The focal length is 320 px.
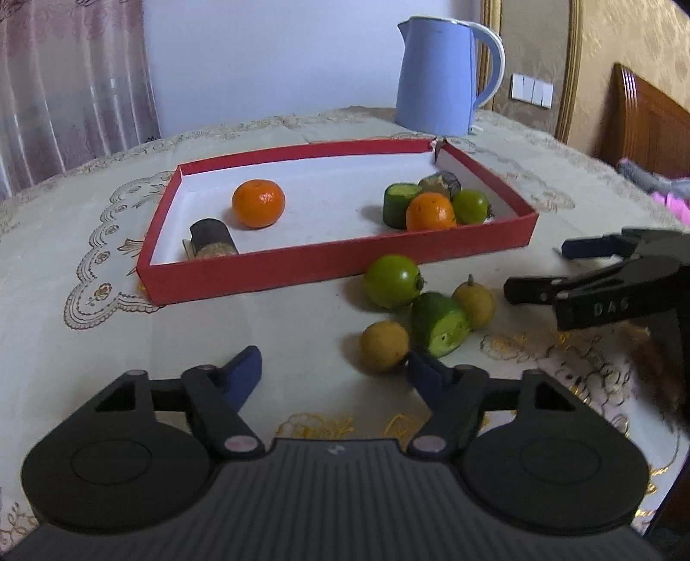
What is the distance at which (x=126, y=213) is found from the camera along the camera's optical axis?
0.295 m

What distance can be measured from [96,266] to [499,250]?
0.348 metres

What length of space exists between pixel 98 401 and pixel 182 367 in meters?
0.093

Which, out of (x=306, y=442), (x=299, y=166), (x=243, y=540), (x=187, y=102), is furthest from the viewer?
(x=187, y=102)

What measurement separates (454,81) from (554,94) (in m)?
0.716

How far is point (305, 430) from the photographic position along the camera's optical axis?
5.23 inches

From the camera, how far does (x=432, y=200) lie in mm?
220

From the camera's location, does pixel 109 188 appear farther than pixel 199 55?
No

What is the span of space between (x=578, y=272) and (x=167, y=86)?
4.459 ft

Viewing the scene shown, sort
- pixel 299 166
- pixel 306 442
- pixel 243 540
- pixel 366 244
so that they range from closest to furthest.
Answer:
pixel 243 540, pixel 306 442, pixel 366 244, pixel 299 166

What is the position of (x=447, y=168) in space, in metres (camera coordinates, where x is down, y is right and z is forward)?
(-0.127, 0.134, 0.358)

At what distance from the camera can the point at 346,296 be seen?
0.204m

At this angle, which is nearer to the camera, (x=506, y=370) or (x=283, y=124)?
(x=506, y=370)

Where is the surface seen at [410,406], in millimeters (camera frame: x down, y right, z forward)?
(64, 36, 142)

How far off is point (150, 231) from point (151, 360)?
0.318 ft

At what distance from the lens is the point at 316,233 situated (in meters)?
0.256

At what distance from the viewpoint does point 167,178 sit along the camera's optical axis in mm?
361

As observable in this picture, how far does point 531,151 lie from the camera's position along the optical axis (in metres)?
0.505

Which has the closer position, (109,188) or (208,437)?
(208,437)

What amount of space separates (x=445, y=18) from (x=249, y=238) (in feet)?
1.664

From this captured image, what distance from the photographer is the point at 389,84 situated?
1032 mm

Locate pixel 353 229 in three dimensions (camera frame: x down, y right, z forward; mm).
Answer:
(-36, 14, 262)

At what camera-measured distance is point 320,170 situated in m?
0.346
